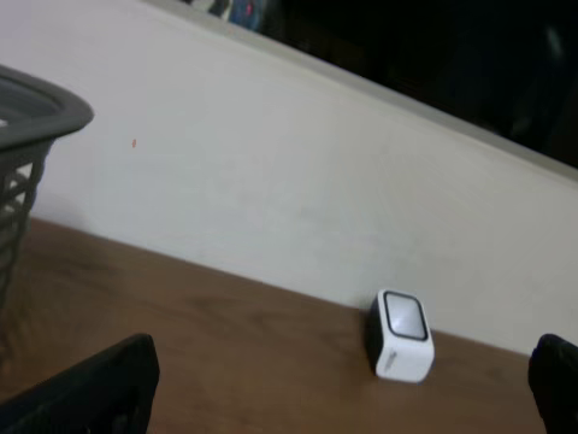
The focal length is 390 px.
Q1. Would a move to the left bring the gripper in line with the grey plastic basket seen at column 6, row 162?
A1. yes

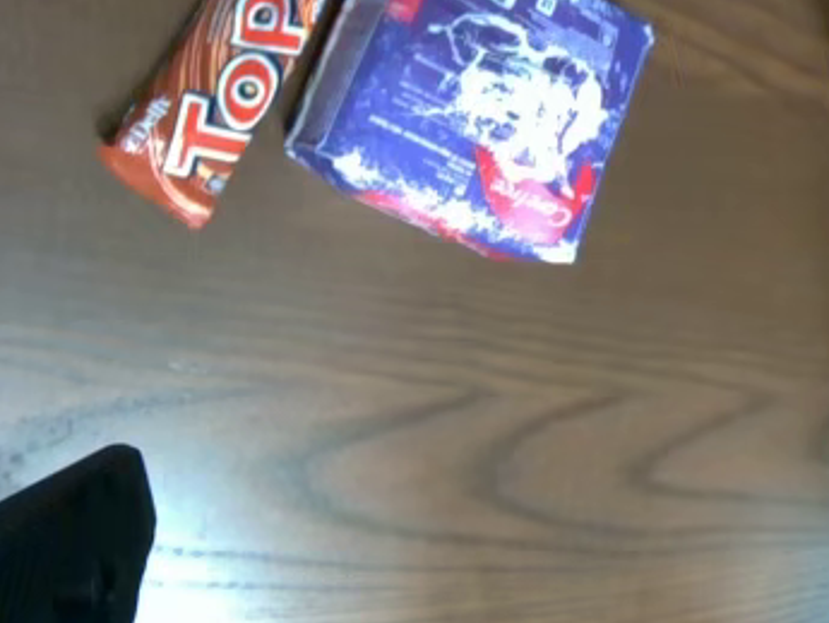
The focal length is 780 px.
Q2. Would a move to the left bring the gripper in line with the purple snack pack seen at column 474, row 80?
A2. yes

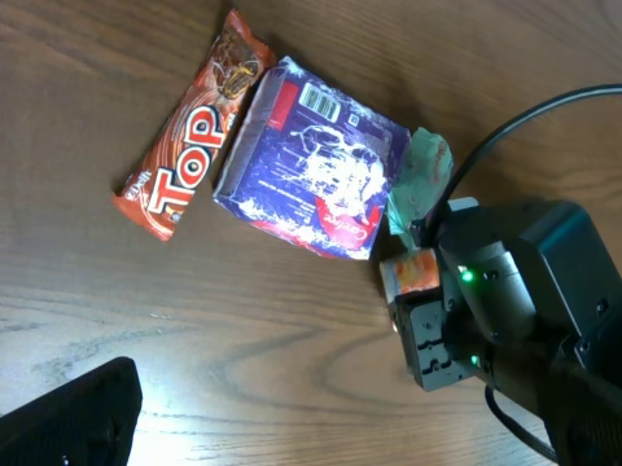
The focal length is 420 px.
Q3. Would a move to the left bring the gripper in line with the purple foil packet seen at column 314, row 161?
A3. yes

